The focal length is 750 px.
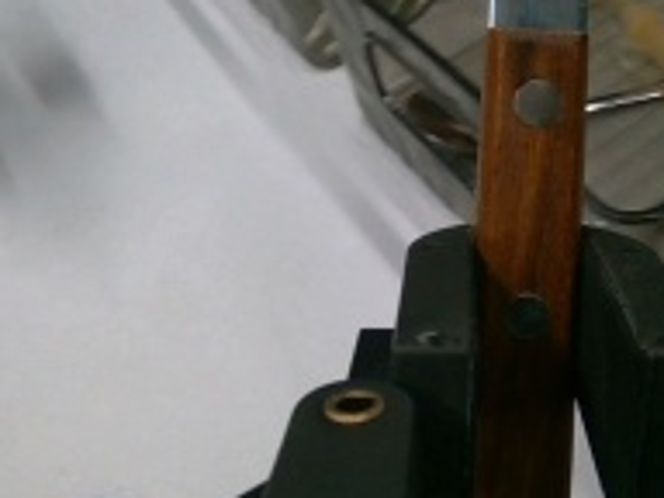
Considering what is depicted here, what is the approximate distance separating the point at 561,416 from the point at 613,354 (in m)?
0.015

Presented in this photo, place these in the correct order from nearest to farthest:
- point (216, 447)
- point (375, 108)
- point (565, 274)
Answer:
point (565, 274), point (216, 447), point (375, 108)

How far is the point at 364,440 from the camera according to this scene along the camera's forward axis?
6.3cm

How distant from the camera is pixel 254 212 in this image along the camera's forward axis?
0.284 m

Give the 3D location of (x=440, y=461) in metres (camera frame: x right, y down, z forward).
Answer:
(0.010, 0.020, 0.071)

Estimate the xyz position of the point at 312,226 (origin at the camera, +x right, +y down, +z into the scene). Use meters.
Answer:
(-0.006, -0.008, 0.271)

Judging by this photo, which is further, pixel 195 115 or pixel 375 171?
pixel 195 115

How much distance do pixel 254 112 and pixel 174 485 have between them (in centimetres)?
15.3

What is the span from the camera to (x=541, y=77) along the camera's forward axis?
86mm

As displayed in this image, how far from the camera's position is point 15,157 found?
0.342 m

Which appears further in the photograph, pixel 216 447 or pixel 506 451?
pixel 216 447

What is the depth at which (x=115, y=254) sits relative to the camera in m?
0.292

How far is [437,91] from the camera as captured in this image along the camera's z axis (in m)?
0.204

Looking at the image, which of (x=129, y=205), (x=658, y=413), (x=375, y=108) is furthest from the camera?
(x=129, y=205)

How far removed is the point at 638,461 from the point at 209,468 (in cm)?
18.0

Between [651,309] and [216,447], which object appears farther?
[216,447]

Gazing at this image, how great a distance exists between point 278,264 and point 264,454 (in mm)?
67

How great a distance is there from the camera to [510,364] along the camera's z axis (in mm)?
88

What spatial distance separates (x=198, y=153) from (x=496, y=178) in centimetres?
23.6

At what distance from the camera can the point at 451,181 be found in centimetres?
23.9

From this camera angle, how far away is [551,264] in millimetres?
87

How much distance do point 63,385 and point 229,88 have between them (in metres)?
0.138

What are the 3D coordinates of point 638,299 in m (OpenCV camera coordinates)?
(0.032, 0.005, 0.075)
